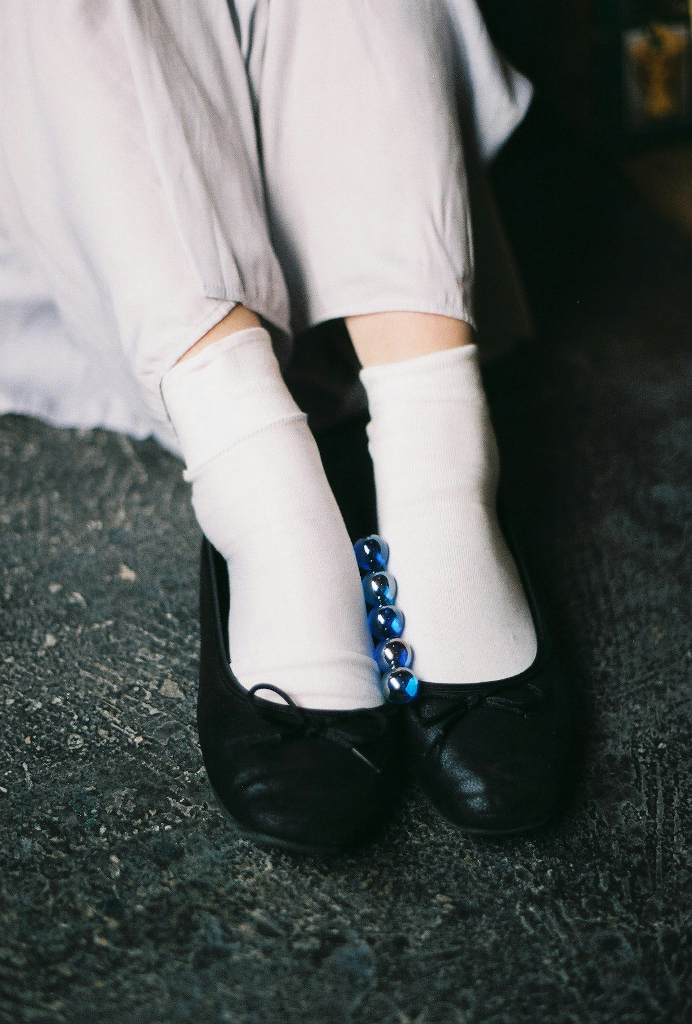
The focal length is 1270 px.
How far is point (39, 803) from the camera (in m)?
0.631
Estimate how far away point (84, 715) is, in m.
0.678
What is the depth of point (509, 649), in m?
0.638
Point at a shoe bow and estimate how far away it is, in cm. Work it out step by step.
Location: (311, 724)
Edges: (253, 710), (378, 736)
Apparent span = √((378 - 253)² + (736 - 710)²) = 128 px
Actual span ≈ 6.1 cm
Depth = focal length × actual span / apparent span = 1270 × 6.1 / 128 = 60.5 cm
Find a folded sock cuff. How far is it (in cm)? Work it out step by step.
Location: (226, 395)
Edges: (179, 440), (273, 350)
Apparent span = √((273 - 179)² + (440 - 350)²) = 130 px
Actual span ≈ 6.6 cm
Depth = focal length × actual span / apparent span = 1270 × 6.6 / 130 = 64.5 cm
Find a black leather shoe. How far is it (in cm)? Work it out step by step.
Location: (496, 742)
Edges: (461, 829), (515, 546)
Apparent span = √((515 - 461)² + (829 - 546)²) = 288 px
Actual span ≈ 13.8 cm
Depth = focal length × actual span / apparent span = 1270 × 13.8 / 288 = 60.9 cm
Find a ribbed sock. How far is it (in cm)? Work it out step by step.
Location: (273, 527)
Edges: (214, 343), (331, 709)
Apparent span = √((331 - 214)² + (709 - 343)²) = 384 px
Actual span ≈ 19.4 cm
Depth = focal length × actual span / apparent span = 1270 × 19.4 / 384 = 64.2 cm
